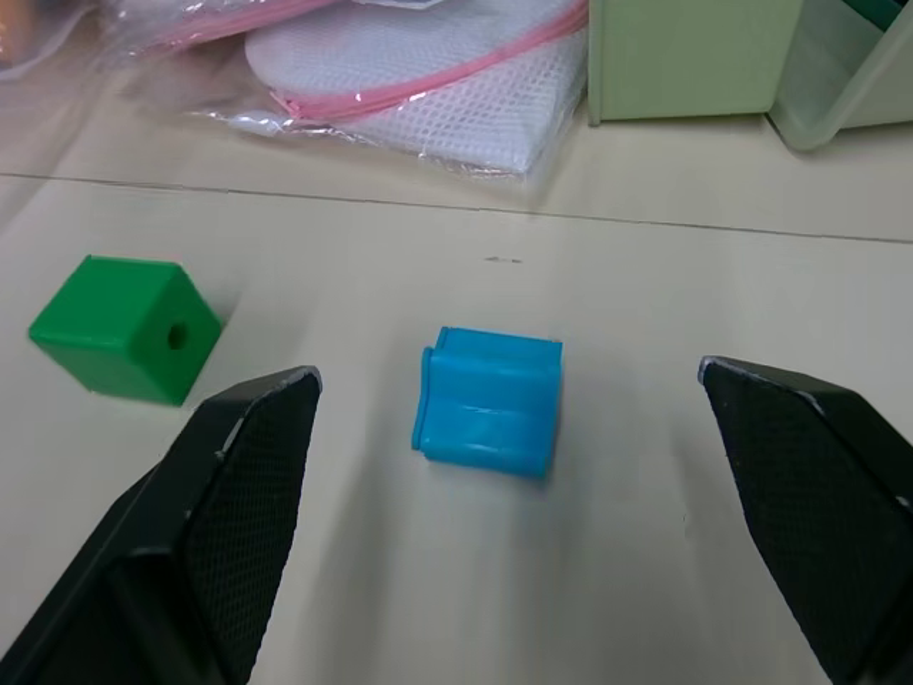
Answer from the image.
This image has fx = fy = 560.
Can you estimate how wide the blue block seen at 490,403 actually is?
I'd say 3.2 centimeters.
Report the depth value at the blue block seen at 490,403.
About 12.7 centimeters from the camera.
